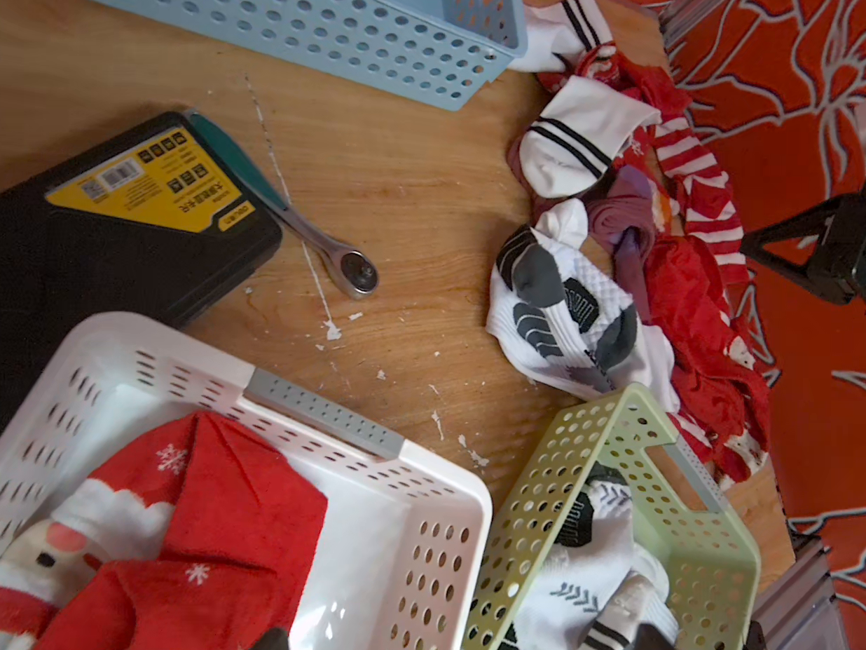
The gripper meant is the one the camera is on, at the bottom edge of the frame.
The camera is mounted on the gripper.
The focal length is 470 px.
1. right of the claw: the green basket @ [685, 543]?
yes
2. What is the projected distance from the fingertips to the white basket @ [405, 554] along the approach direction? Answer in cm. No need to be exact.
16 centimetres
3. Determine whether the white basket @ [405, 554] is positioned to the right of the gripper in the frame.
no
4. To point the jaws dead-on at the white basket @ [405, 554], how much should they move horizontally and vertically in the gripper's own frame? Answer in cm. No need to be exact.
left by 3 centimetres, down by 15 centimetres
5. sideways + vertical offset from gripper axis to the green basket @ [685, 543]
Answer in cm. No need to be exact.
right by 22 centimetres, down by 24 centimetres
